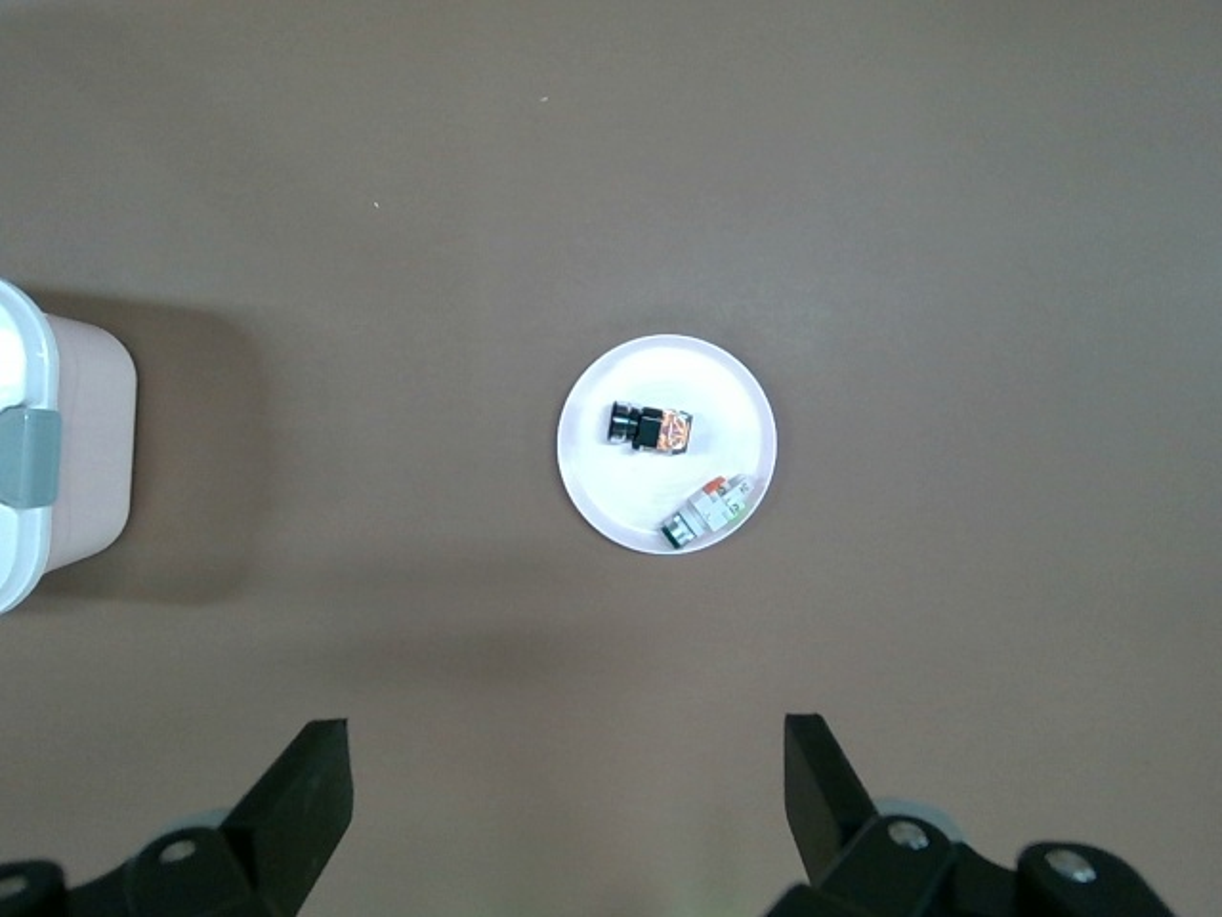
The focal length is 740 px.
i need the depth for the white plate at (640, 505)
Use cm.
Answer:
63.7
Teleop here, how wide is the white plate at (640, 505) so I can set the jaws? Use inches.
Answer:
7.2
